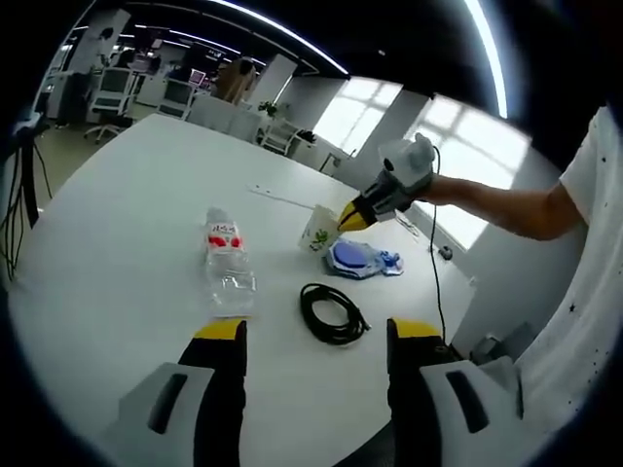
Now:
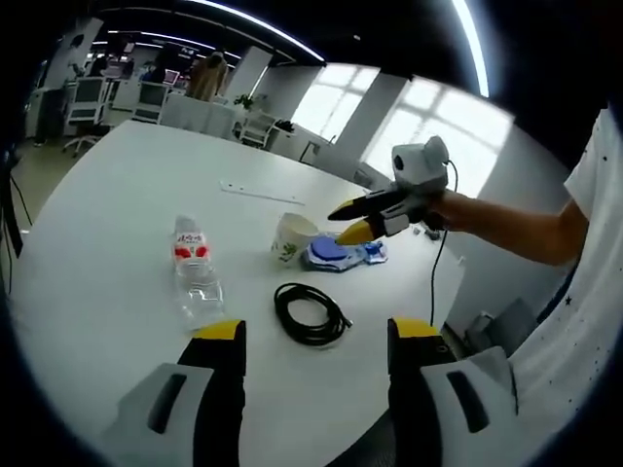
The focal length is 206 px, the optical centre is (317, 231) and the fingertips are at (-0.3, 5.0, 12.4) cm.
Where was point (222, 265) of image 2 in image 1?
[252, 259]
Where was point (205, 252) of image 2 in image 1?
[239, 243]
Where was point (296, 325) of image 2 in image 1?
[319, 323]
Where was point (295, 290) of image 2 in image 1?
[319, 290]
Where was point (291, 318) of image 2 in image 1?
[314, 316]
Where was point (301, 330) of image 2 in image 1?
[323, 328]
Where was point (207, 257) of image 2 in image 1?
[241, 248]
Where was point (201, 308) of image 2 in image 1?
[231, 297]
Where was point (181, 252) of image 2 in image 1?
[216, 241]
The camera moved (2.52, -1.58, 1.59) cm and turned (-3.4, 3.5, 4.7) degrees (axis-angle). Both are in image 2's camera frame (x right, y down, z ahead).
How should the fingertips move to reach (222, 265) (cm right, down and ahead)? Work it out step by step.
Same point in image 1: (252, 259)
Lens distortion: too large to triangulate
Depth: about 29.4 cm
Right of the camera: about -14.8 cm
Down from the camera: about 5.3 cm
From the fingertips = (right, down, depth) - fingertips = (-14.8, 5.3, 29.4) - (-0.3, 5.0, 12.4) = (-14.5, 0.3, 17.0) cm
Between the fingers? no
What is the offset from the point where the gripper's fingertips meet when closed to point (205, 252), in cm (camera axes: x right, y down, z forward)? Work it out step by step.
Same point in image 1: (239, 243)
Lens distortion: too large to triangulate
Depth: about 22.6 cm
Right of the camera: about -13.7 cm
Down from the camera: about 2.6 cm
From the fingertips = (right, down, depth) - fingertips = (-13.7, 2.6, 22.6) - (-0.3, 5.0, 12.4) = (-13.4, -2.4, 10.2) cm
Between the fingers? no
